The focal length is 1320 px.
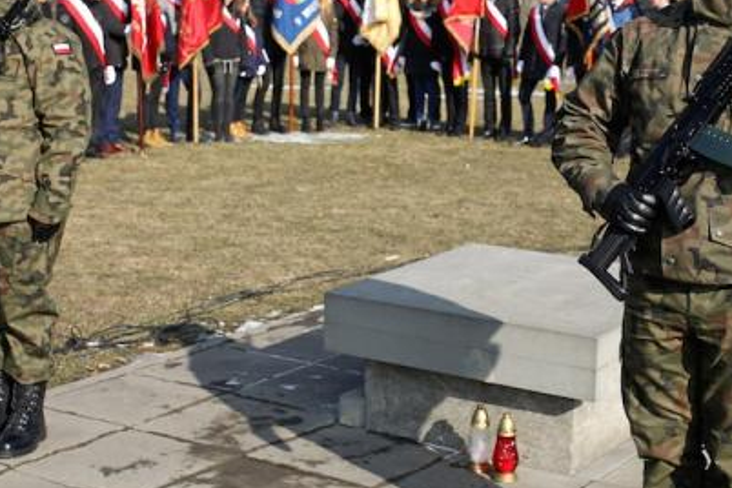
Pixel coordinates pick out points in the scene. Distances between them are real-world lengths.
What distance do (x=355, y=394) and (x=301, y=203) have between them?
21.4ft

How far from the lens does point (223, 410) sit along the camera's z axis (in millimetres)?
6208

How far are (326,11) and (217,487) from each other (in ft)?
46.0

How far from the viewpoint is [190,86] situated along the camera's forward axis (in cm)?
1668

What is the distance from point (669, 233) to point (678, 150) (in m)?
0.24

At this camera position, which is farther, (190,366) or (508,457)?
(190,366)

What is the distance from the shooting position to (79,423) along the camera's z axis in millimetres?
6018

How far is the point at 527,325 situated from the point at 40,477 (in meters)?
2.02

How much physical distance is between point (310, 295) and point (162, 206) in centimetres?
381

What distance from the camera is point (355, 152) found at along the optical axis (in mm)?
16302

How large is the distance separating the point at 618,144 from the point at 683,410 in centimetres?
85

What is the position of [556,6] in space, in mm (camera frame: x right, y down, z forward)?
(2501, -3126, 17188)

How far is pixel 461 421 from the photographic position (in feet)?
18.4

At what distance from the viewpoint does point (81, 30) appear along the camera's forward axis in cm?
1448

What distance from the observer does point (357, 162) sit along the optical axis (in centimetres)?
1531

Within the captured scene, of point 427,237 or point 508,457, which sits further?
point 427,237

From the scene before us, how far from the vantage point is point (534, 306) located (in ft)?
18.2

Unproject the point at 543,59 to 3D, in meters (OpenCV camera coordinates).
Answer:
(2.33, -2.42, 17.14)

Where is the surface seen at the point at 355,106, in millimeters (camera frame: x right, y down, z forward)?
(-148, -2075, 19907)

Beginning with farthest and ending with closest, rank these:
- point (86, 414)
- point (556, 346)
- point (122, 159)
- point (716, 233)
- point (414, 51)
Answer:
1. point (414, 51)
2. point (122, 159)
3. point (86, 414)
4. point (556, 346)
5. point (716, 233)

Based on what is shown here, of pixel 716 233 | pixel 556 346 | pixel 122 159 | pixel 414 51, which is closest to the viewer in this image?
pixel 716 233

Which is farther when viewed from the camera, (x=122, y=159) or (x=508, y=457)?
(x=122, y=159)

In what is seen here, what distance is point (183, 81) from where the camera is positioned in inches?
751
